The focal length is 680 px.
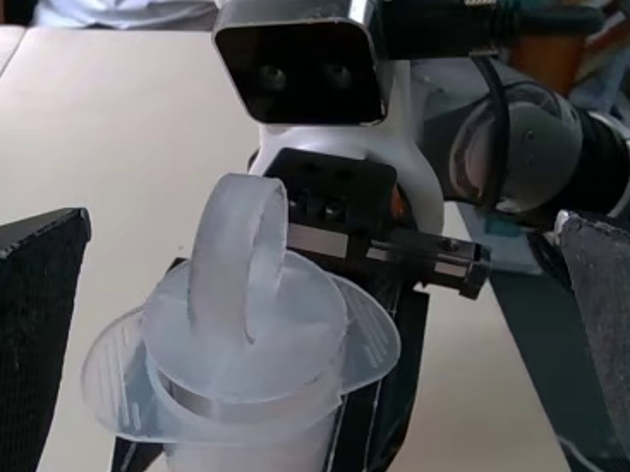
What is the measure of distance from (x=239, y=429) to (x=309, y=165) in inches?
3.77

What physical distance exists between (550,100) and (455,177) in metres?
0.05

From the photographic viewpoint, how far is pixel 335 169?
0.622 ft

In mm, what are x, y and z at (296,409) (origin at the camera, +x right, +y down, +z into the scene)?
(-3, 28, 114)

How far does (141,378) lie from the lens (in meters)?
0.12

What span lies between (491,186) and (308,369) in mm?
193

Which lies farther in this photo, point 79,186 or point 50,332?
point 79,186

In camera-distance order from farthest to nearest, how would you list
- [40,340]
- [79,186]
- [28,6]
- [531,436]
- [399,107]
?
1. [28,6]
2. [79,186]
3. [531,436]
4. [399,107]
5. [40,340]

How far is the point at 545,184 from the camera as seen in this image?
30.1 cm

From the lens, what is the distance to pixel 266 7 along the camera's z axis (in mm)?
160

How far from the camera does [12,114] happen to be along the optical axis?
0.54 m

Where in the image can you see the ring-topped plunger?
(237,258)

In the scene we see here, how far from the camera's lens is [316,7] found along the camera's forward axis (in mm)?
156

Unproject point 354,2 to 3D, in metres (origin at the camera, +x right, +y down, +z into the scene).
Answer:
(0.009, -0.054, 0.155)

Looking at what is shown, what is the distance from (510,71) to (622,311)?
21.7 centimetres

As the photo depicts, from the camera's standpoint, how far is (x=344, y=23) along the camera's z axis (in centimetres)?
15.4

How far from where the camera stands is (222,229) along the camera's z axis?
0.339 feet

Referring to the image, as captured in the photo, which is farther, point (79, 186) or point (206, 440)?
point (79, 186)
